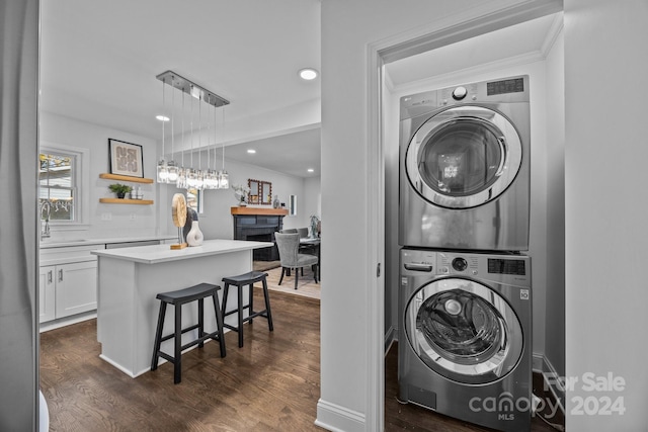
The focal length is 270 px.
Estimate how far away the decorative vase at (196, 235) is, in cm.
265.2
